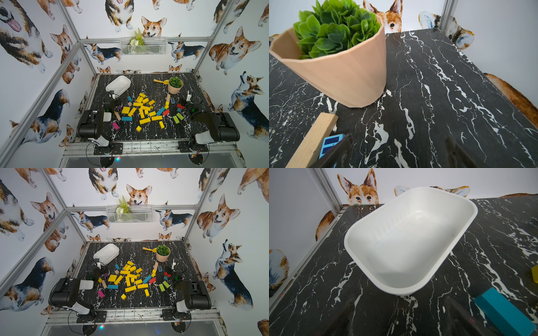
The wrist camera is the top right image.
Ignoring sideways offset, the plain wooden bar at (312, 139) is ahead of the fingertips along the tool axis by 32 millimetres.
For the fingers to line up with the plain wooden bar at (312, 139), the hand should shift 136 millimetres to the left.
